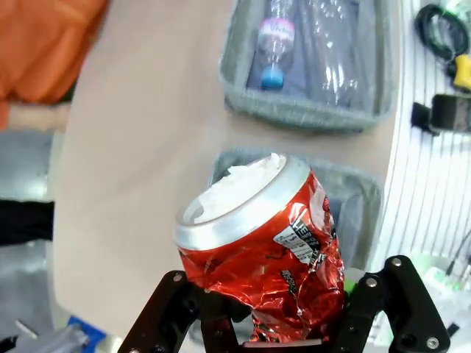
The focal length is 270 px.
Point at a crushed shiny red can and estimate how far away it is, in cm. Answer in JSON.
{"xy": [267, 254], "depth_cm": 8.7}
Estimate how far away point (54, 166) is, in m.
1.419
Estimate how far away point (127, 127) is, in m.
0.437
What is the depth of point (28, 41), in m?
0.347
